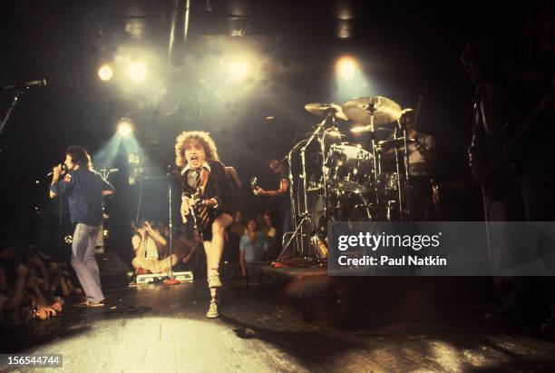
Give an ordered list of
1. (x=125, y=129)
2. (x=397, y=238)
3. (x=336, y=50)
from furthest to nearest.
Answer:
(x=125, y=129) > (x=336, y=50) > (x=397, y=238)

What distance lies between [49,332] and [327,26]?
5.23 meters

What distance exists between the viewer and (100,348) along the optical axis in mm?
2771

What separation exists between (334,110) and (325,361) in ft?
12.8

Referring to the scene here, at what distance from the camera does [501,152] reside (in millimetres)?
2523

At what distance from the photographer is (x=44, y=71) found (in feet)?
20.7

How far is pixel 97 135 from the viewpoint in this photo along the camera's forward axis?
921 centimetres

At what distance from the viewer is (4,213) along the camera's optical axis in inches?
292

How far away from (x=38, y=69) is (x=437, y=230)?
20.3 ft

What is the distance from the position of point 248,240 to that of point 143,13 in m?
4.34

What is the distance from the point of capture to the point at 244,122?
31.8ft

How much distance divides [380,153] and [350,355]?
11.7ft

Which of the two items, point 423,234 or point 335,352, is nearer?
point 335,352

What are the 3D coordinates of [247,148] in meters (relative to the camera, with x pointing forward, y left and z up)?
(10.66, 0.81, 1.01)

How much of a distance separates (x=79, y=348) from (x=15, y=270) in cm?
210

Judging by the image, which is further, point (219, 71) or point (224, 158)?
point (224, 158)

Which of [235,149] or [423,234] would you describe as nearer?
[423,234]

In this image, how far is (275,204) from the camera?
10.5 metres

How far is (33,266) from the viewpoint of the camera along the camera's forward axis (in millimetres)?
5438

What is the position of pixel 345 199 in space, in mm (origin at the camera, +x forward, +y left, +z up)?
(5176, -885, -164)

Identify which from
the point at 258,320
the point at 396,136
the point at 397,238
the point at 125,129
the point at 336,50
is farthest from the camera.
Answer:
the point at 125,129

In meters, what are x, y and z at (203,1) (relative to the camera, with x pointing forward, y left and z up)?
(5.39, 1.00, 2.49)

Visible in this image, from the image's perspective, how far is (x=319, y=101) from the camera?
8.21 m
